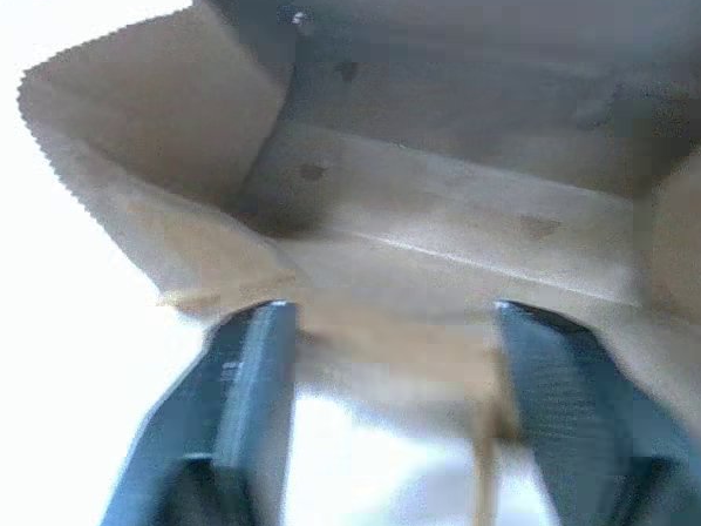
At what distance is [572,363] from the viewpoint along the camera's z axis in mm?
70

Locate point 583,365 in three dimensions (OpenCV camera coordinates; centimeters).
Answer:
(3.5, 1.5, 6.9)

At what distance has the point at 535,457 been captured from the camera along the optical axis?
82 millimetres

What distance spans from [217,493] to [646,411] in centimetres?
5.9

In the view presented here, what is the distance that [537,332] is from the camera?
0.267ft

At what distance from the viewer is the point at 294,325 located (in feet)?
0.32

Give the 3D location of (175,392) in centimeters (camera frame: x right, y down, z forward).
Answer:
(-2.5, 1.8, 6.5)

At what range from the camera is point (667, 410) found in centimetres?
6.4

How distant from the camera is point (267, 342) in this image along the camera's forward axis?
0.245 ft

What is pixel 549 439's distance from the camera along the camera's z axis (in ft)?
0.25

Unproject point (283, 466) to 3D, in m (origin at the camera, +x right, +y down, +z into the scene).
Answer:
(-0.011, 0.034, 0.076)

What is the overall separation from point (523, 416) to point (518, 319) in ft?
0.06

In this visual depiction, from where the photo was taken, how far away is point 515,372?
0.09 metres

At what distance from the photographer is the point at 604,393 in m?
0.07
